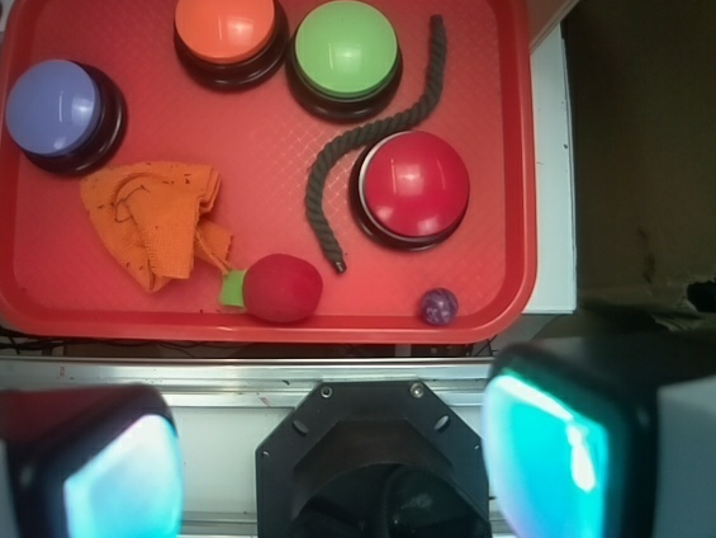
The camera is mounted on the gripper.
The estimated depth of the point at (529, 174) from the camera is 31.3 cm.
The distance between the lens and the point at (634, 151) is 32.8 cm.
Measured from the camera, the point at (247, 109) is 30.4 cm away.
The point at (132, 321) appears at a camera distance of 28.2 cm.
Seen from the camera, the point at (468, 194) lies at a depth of 29.4 cm.
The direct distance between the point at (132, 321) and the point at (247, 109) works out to 17.5 cm.
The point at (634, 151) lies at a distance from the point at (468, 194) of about 15.3 cm.
